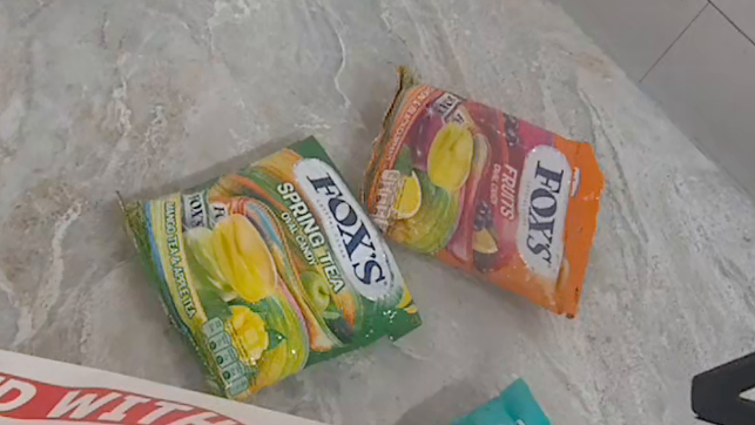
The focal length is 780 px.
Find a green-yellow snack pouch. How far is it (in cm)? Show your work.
Position in the image: (267, 249)
Edge pixels: (235, 173), (309, 363)
Size in the image = sqrt((309 - 235)^2 + (363 - 173)^2) = 204 px
True size ≈ 11.7 cm
Distance = focal length * true size / size in the image = 780 * 11.7 / 204 = 44.7 cm
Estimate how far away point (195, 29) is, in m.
0.555
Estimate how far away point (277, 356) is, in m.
0.432
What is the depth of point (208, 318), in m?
0.427
